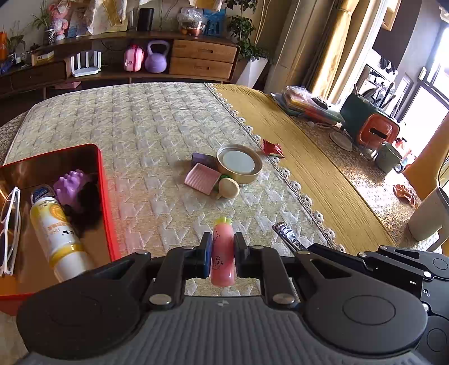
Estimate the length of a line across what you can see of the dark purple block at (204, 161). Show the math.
Physical size: about 4.0 cm
Opposite edges: (191, 159), (216, 163)
Size in the image = sqrt((216 - 191)^2 + (163 - 159)^2) = 25 px
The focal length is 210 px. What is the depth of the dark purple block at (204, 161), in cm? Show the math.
Depth = focal length * physical size / size in the image = 210 * 4.0 / 25 = 33.6 cm
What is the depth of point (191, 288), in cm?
20.6
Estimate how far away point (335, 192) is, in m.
0.379
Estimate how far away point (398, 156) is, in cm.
50.2
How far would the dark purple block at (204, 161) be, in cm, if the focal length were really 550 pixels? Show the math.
Depth = focal length * physical size / size in the image = 550 * 4.0 / 25 = 88.0 cm
